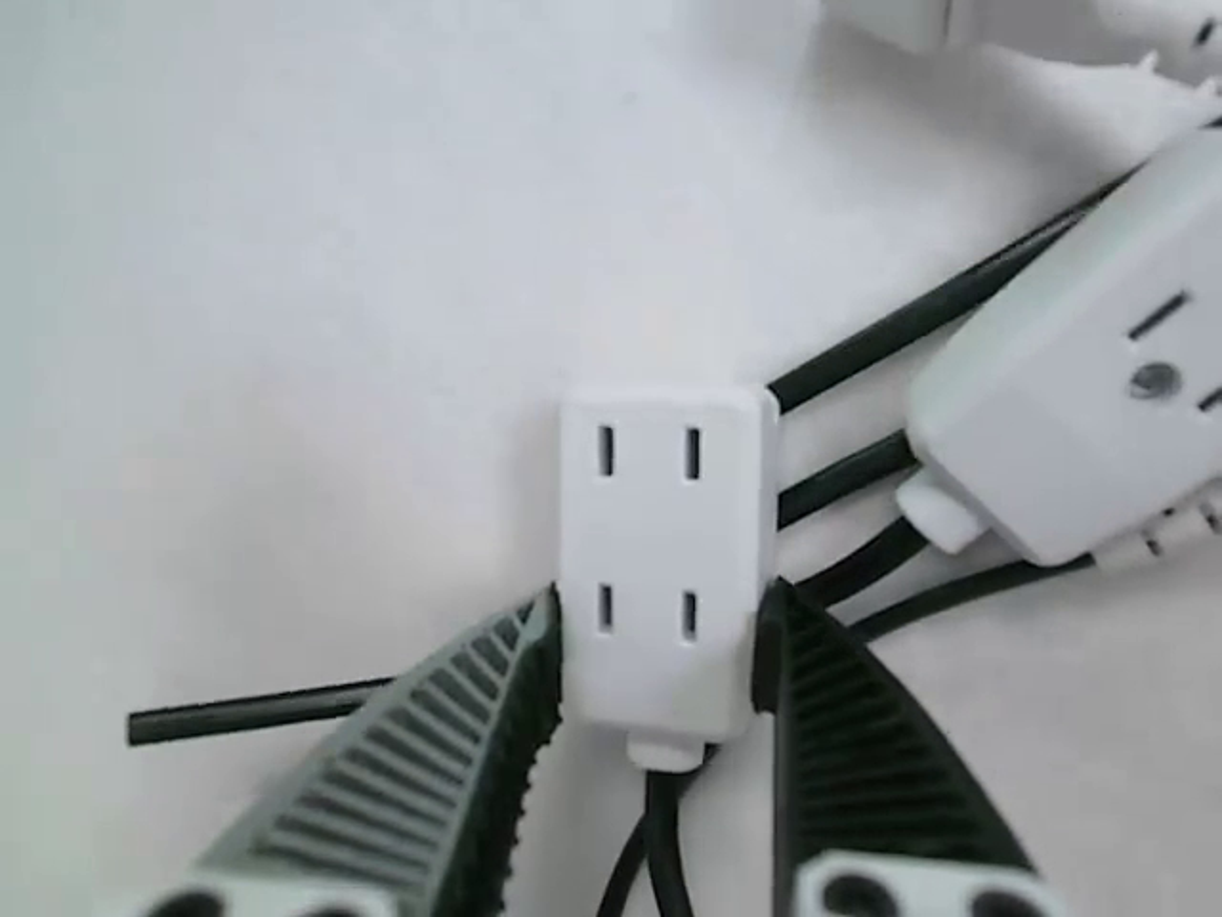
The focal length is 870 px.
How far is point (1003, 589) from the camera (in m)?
0.122
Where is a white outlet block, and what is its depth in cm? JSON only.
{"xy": [663, 499], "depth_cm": 12.1}
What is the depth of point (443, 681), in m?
0.105
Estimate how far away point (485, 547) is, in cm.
14.3
